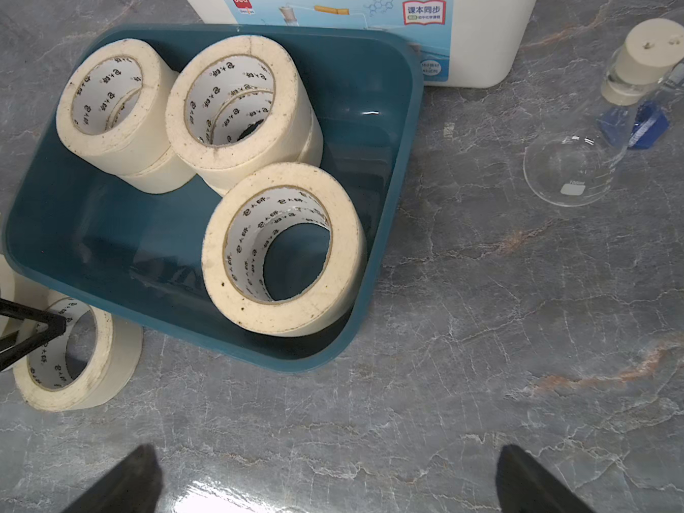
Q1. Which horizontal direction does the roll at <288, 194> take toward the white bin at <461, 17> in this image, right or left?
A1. Right

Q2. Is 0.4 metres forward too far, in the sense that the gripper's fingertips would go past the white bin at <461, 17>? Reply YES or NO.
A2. YES

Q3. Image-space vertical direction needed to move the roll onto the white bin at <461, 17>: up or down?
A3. Up

